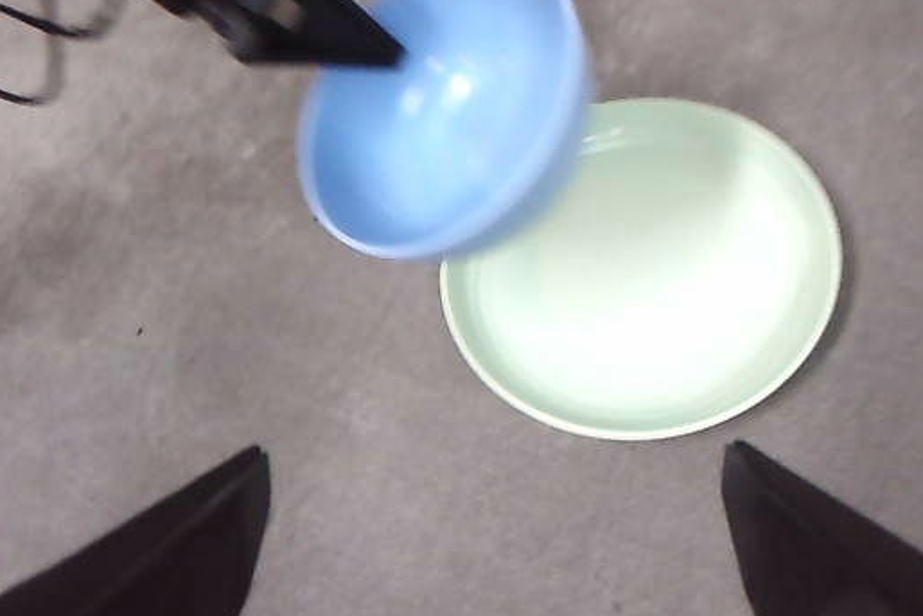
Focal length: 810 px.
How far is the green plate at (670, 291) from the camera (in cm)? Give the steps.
Real size: about 19.5 cm
Opposite edges: (527, 412), (785, 144)
Size in pixels = sqrt((785 - 527)^2 + (412 - 144)^2) = 372 px
Depth = focal length * real size / size in pixels = 810 * 19.5 / 372 = 42.5 cm
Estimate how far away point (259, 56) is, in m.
0.356
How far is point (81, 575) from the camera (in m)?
0.084
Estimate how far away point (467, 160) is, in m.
0.395
